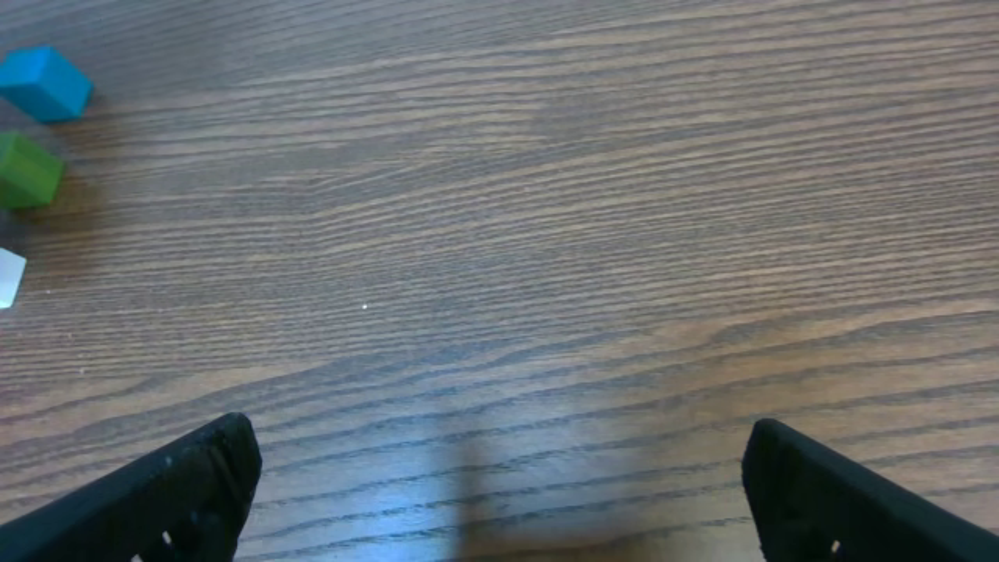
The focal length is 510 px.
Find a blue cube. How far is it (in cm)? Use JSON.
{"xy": [39, 81], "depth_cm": 27.2}
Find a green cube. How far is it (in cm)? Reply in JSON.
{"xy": [24, 169], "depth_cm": 25.0}
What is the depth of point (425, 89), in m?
0.260
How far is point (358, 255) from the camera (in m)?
0.224
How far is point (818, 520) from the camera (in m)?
0.075
